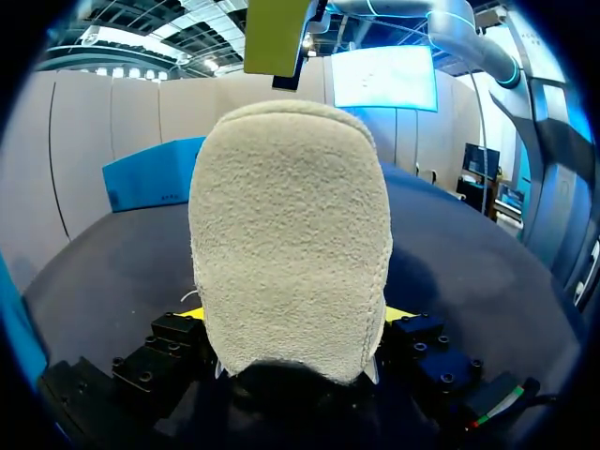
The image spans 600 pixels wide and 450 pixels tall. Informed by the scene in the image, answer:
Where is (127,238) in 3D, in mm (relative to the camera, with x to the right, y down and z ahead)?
(-289, 15, 244)

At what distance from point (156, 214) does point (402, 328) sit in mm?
440

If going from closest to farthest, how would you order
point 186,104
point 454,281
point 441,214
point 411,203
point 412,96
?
point 454,281 < point 441,214 < point 411,203 < point 412,96 < point 186,104

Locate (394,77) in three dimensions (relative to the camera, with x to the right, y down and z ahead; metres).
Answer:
(0.850, -1.352, 1.212)

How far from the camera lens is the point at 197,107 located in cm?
201.7

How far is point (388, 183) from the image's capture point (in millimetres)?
462

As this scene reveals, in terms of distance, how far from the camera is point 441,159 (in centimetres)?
181.8

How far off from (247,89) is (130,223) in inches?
98.72

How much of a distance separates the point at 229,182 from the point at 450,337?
0.532 ft

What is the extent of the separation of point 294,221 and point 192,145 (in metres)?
0.468

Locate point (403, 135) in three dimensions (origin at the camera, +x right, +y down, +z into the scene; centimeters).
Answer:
(117.4, -105.3, 180.6)

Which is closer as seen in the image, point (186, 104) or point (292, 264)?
point (292, 264)

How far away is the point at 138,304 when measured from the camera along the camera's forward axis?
13.0cm

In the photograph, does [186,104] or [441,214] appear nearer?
[441,214]

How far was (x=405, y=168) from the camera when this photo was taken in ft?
6.450

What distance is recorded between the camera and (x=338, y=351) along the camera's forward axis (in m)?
0.049

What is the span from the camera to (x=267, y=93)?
6.591 feet

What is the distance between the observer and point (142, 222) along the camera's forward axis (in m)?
0.304

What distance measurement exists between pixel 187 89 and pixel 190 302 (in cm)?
285.6

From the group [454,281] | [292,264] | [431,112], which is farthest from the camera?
[431,112]

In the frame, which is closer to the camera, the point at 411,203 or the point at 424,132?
the point at 411,203

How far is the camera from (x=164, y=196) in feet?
1.217

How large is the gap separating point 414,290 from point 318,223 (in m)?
0.149
